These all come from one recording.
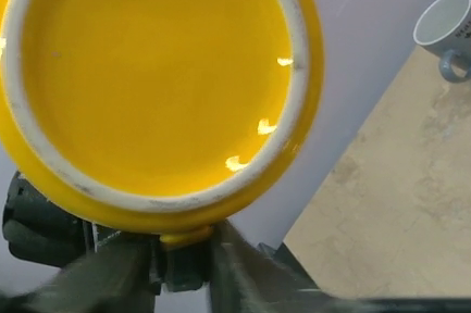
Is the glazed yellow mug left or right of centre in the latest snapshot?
Left.
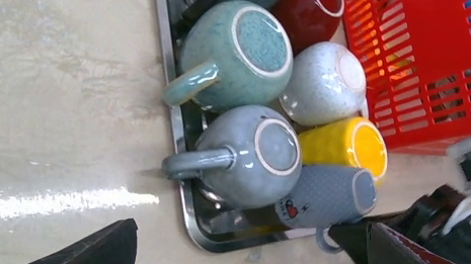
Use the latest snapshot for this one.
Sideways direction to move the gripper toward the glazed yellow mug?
Right.
